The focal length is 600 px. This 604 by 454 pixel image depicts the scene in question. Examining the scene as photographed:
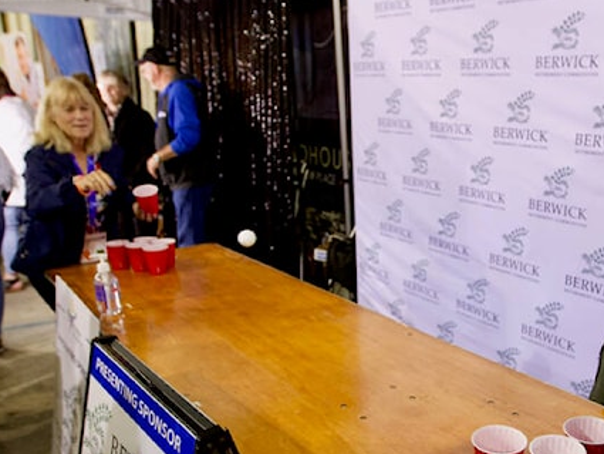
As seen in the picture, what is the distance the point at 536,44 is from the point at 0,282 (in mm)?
3748

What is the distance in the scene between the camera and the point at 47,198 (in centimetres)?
331

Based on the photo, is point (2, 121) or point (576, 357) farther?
point (2, 121)

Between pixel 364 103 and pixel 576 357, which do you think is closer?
pixel 576 357

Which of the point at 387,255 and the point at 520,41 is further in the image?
the point at 387,255

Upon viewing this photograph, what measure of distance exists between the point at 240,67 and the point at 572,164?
3.61 metres

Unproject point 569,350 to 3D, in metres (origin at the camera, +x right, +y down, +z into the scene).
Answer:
(1.39, 0.64, 2.89)

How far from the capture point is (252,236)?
3.47 meters

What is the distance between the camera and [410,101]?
3.78m

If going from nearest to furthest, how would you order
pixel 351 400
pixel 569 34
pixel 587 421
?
pixel 587 421 → pixel 351 400 → pixel 569 34

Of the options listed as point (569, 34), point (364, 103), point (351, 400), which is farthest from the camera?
point (364, 103)

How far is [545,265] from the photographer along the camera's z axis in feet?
9.77

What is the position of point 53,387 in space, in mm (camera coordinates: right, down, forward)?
(-1481, 1010, 4009)

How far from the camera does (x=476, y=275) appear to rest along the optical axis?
11.3 feet

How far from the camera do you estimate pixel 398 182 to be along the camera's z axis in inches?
157

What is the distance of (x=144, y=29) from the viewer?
873 cm

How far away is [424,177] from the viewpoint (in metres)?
3.76

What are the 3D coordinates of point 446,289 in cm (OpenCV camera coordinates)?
(92, 39, 370)

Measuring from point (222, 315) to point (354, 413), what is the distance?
92 centimetres

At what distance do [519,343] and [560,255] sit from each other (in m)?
0.60

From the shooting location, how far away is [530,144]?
3.00 metres

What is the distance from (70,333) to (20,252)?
65.9 inches

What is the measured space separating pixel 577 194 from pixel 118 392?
7.38 feet
